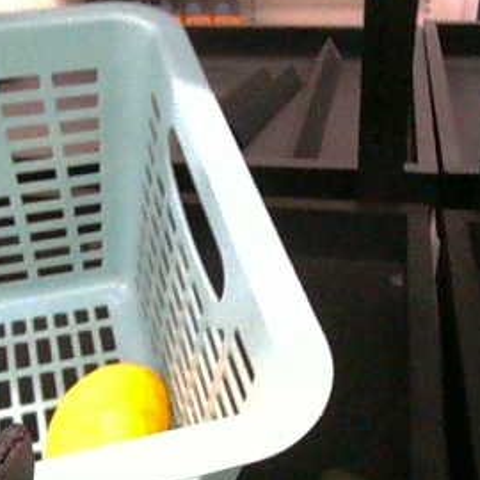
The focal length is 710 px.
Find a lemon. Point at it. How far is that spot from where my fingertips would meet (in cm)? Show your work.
Where the fingertips would meet: pixel (321, 455), depth ≈ 10.0 cm
Lemon: pixel (120, 402), depth ≈ 37.2 cm
Forward = object depth - fingertip depth = 37.2 - 10.0 = 27.2 cm
Right of the fingertips ≈ -8.5 cm
Down from the fingertips ≈ 3.3 cm
Total distance = √(forward² + right² + down²) = √(27.2² + (-8.5)² + 3.3²) = 28.7 cm
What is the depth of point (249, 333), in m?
0.265
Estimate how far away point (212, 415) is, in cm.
39.0
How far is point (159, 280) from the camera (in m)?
0.414
